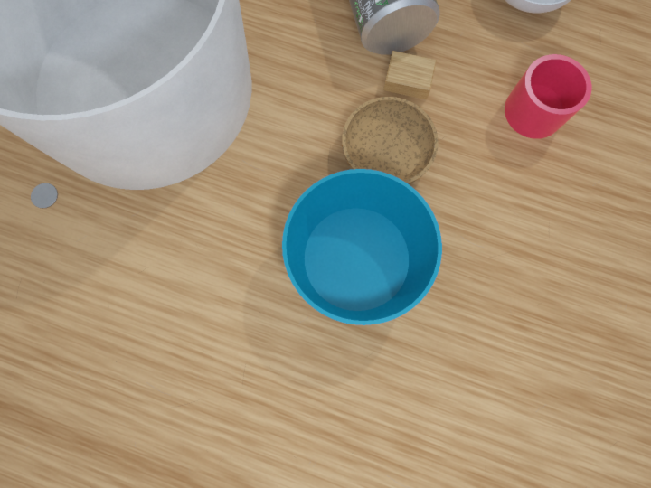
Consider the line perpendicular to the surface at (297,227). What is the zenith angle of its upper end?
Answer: 78°
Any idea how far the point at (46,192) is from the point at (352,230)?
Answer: 28 cm
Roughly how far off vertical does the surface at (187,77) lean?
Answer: 1°
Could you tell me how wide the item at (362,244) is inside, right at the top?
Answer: 12 cm
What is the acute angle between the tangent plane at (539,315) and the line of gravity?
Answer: 90°
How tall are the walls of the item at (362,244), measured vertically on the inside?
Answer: 6 cm
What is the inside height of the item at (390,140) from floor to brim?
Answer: 2 cm
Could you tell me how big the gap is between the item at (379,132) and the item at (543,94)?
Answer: 8 cm
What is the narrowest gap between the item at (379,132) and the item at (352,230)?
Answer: 1 cm
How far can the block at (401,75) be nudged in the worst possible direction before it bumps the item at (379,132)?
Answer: 2 cm
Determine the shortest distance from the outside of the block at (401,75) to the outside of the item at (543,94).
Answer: 7 cm
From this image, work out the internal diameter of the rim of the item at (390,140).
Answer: 8 cm
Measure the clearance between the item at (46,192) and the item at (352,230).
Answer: 22 cm
